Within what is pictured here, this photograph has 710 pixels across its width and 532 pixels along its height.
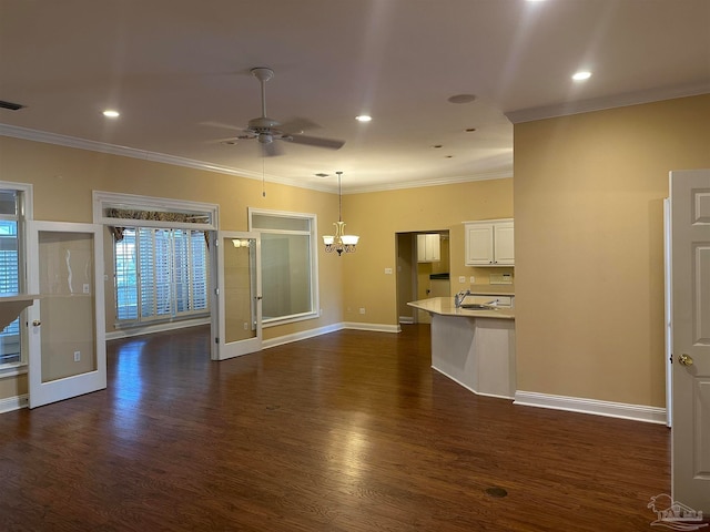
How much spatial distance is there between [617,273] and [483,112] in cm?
202

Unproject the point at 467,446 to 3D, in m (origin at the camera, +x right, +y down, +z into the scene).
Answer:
(0.91, 1.45, 3.81)

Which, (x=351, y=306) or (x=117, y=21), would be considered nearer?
(x=117, y=21)

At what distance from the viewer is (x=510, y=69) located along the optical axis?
365cm

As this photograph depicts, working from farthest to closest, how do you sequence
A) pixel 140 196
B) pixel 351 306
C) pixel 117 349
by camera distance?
pixel 351 306, pixel 117 349, pixel 140 196

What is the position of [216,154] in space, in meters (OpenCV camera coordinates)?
(-1.88, -1.52, 6.45)

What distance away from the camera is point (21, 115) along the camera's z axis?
453 centimetres

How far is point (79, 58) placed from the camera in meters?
3.30

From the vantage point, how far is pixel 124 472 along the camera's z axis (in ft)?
11.4

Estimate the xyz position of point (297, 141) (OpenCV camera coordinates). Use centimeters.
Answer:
(-52, -113, 429)

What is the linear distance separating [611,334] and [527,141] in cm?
203

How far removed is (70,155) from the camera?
17.9 ft

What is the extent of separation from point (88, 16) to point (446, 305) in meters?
4.95

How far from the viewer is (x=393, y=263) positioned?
9531mm

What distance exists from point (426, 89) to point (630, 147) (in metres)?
1.96

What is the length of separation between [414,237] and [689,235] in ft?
26.5

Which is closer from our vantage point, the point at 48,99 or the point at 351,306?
the point at 48,99

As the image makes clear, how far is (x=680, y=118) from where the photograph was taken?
13.5 feet

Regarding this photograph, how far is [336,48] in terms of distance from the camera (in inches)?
127

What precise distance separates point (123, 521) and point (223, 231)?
500 cm

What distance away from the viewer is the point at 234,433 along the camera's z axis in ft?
13.8

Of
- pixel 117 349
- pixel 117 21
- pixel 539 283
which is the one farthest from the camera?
pixel 117 349

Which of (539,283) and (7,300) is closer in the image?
(7,300)
